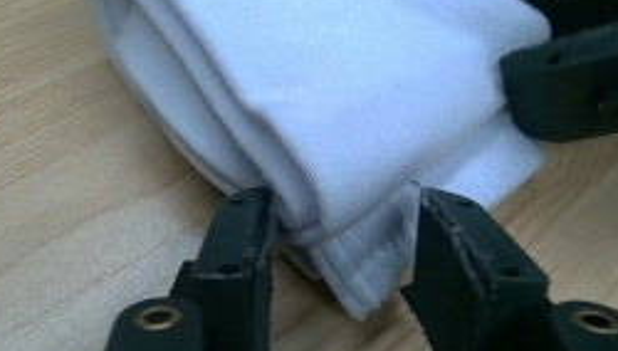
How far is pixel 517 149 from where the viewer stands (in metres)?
0.120

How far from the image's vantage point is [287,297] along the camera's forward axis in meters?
0.108

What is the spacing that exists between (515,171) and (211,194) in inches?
2.62

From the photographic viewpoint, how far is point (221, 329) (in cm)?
6.9

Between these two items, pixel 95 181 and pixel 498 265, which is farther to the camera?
pixel 95 181

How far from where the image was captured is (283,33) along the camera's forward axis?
9.9 cm

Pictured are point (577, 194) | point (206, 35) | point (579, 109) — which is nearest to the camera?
point (206, 35)

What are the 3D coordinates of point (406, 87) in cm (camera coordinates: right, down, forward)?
(1.8, -1.7, 10.3)

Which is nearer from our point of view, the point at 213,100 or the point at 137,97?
the point at 213,100

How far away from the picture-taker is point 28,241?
0.103m

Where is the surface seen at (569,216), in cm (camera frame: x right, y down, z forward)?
(6.5, 1.0, 13.6)

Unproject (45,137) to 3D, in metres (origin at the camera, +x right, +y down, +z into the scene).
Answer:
(-0.059, -0.009, 0.117)

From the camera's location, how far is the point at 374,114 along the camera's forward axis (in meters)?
0.097

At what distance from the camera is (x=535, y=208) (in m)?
0.135

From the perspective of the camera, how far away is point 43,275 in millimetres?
100

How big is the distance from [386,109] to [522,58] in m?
0.037

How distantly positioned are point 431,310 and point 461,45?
59 mm

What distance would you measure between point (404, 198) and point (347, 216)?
0.40 inches

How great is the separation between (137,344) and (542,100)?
9.4 centimetres

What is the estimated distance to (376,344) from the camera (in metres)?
0.106

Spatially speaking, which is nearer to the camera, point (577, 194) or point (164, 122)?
point (164, 122)

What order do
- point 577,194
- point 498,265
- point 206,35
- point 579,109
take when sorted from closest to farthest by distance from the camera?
point 498,265 → point 206,35 → point 579,109 → point 577,194
